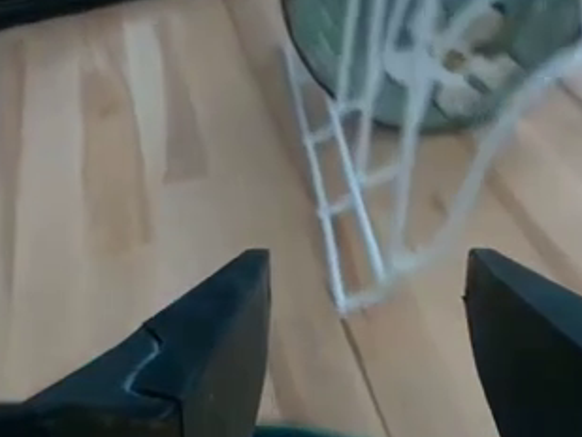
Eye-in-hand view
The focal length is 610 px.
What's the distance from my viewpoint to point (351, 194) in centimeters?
40 cm
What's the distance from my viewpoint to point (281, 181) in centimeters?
41 cm
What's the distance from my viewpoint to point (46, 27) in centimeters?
60 cm
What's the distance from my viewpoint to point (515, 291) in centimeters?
9 cm
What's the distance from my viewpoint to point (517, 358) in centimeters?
9 cm
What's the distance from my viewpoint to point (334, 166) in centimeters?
42 cm
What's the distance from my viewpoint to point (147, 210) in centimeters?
41 cm
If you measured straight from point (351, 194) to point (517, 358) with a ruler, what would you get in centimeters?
31 cm
